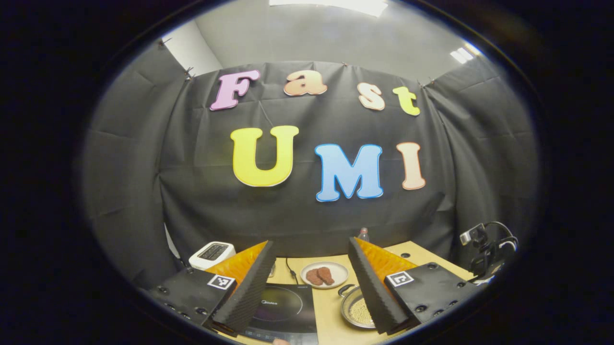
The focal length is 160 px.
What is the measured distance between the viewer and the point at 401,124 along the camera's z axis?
0.78 m

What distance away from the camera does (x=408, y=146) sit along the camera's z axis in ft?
2.48

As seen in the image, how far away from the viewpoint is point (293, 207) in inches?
29.05

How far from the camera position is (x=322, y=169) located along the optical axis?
742 millimetres

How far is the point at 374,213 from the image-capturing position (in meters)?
0.74

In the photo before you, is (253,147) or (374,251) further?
(253,147)

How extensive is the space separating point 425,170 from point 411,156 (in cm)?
15.9

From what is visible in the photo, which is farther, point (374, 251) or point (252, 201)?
point (252, 201)

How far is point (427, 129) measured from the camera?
0.78 m

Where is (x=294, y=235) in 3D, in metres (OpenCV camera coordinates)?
(-0.063, 0.365, 0.740)

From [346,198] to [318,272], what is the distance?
43.8cm

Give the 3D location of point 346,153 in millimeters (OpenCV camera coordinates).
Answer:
(201, -125, 759)

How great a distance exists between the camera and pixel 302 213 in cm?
74.1

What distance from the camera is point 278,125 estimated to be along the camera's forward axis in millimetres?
754

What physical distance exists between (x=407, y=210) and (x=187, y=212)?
51.24 inches

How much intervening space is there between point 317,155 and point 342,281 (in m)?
0.68

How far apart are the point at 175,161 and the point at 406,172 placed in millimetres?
1363

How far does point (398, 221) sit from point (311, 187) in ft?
1.85

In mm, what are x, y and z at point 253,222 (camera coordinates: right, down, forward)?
(-272, 281, 721)

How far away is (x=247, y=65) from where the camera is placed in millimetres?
798
